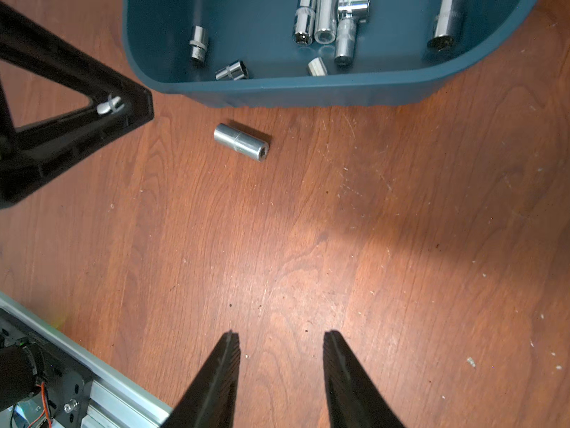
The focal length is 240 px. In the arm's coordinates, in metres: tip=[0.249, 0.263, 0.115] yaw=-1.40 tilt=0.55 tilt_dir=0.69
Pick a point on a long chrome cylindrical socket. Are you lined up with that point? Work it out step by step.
Long chrome cylindrical socket: at (233, 138)
Where the gripper would land: (325, 280)
Offset right in the image ~ -0.075 m
Offset up in the image ~ 0.109 m
Image right, in the arm's axes = (cos(yaw), sin(yaw)) = (cos(-1.40), sin(-1.40)) = (0.170, -0.985)
Image up, in the arm's axes = (-sin(yaw), cos(yaw)) = (0.985, 0.170)
Move = offset right * image right + offset up * image up = -0.075 * (0.170, -0.985) + 0.109 * (0.985, 0.170) = (0.095, 0.092) m
Goal = tip + move = (0.249, 0.263) + (0.095, 0.092) = (0.344, 0.355) m
Distance to move = sqrt(0.095**2 + 0.092**2) = 0.132 m
Lined up (within 0.02 m)? 0.132 >= 0.02, so no
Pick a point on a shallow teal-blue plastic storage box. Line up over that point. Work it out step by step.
Shallow teal-blue plastic storage box: at (395, 75)
Where the gripper would land: (325, 280)
Offset right in the image ~ 0.043 m
Offset up in the image ~ 0.115 m
Image right, in the arm's axes = (cos(yaw), sin(yaw)) = (cos(-1.40), sin(-1.40)) = (0.170, -0.985)
Image up, in the arm's axes = (-sin(yaw), cos(yaw)) = (0.985, 0.170)
Move = offset right * image right + offset up * image up = 0.043 * (0.170, -0.985) + 0.115 * (0.985, 0.170) = (0.121, -0.023) m
Goal = tip + move = (0.249, 0.263) + (0.121, -0.023) = (0.370, 0.240) m
Distance to move = sqrt(0.121**2 + (-0.023)**2) = 0.123 m
Lined up to begin with (within 0.02 m)? 0.123 >= 0.02, so no
